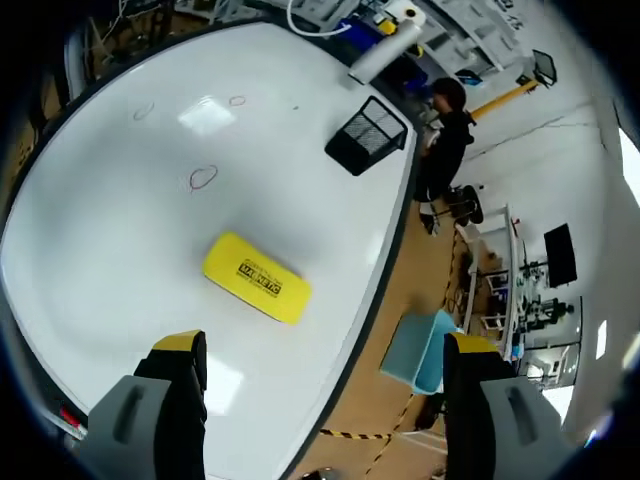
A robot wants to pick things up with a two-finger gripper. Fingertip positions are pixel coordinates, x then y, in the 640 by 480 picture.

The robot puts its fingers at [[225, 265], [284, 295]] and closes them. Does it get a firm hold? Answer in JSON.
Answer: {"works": false, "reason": "too_narrow"}

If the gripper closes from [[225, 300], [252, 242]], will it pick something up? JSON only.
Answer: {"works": true}

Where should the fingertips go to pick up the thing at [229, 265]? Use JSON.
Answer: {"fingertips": [[238, 310], [271, 253]]}

